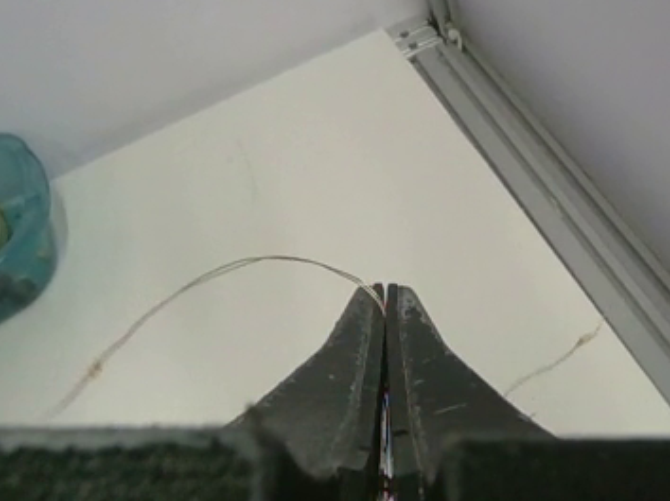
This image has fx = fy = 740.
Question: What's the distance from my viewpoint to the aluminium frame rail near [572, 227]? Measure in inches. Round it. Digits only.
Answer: 26

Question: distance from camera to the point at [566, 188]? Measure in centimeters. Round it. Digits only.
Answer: 70

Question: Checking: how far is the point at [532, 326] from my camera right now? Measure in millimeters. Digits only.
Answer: 596

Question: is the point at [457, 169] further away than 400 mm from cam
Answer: Yes.

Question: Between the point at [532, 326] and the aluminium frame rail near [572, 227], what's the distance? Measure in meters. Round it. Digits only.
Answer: 0.12

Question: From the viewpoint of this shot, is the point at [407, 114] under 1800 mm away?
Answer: Yes.

